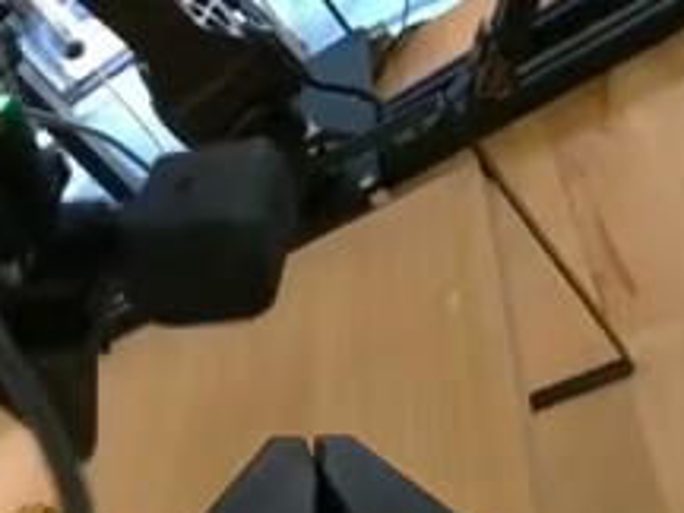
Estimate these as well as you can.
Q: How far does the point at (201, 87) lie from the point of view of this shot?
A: 24.5 inches
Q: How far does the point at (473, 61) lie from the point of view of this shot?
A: 26.5 inches
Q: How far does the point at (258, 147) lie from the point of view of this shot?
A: 11.8 inches
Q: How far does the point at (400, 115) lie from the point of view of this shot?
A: 28.2 inches
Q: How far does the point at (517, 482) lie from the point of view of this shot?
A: 19.3 inches
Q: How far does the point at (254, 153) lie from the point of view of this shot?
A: 11.7 inches
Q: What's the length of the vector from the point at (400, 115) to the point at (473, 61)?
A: 2.7 inches
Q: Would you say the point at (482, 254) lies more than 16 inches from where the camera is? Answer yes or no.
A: yes
